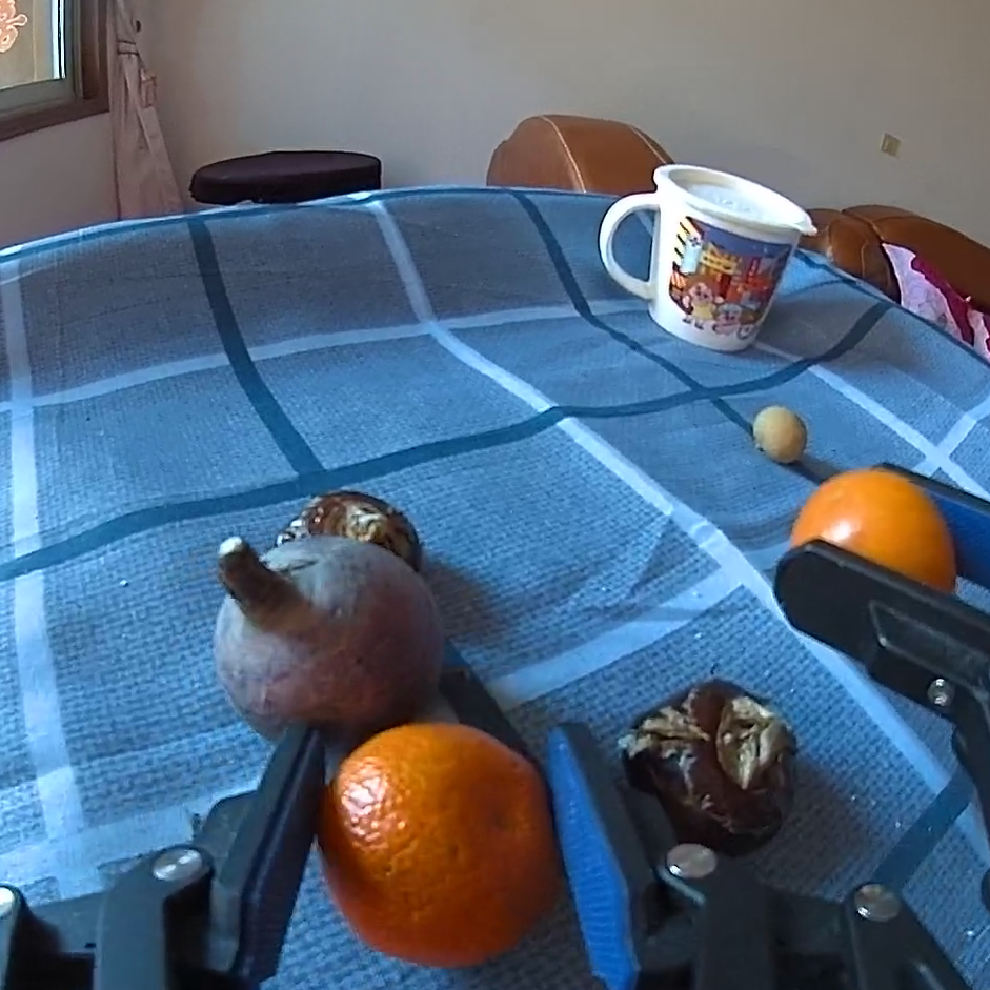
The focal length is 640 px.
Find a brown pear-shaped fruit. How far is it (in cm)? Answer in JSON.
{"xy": [326, 634], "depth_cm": 12.2}
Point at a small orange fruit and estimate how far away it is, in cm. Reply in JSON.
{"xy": [438, 843], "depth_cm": 9.4}
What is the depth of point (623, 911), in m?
0.071
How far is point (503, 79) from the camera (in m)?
1.757
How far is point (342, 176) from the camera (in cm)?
162.4
